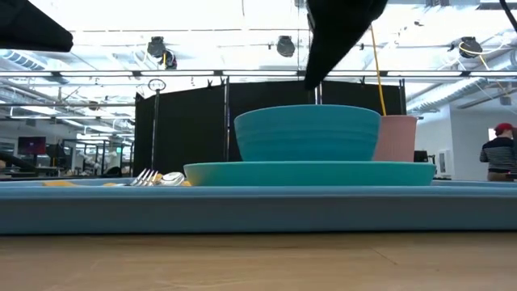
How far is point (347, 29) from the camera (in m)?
0.23
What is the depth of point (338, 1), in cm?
21.0
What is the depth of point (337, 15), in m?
0.23
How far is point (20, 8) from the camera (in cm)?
20.2
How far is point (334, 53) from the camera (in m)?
0.24
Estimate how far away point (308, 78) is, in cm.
25.1
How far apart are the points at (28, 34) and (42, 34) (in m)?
0.009
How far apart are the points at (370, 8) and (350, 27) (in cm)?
2.2
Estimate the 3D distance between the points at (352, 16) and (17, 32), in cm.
26.9
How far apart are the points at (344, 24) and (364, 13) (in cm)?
2.3
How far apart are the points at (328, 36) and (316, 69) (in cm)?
2.9
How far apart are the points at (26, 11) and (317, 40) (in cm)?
23.6
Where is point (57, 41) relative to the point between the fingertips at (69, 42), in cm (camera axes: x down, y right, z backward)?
0.3, -0.2, 1.0
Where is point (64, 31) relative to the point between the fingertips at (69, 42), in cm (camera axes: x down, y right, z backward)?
-0.6, 0.2, 0.9
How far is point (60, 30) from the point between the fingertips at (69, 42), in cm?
1.3
